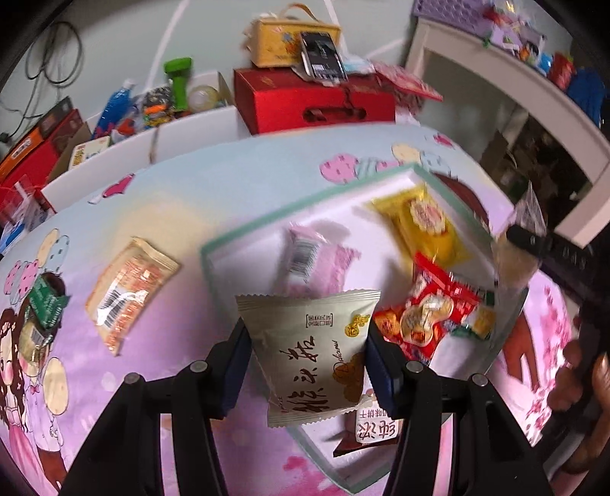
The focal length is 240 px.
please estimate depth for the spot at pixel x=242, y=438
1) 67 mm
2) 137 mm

2

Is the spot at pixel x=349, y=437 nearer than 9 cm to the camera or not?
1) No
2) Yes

1

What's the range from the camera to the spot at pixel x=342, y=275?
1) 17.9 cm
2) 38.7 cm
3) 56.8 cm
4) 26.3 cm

1

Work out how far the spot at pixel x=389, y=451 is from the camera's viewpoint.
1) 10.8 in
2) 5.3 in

2

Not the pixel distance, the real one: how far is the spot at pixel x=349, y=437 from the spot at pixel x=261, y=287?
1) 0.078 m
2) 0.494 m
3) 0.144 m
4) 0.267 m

3

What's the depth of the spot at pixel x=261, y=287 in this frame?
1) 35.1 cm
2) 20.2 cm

2

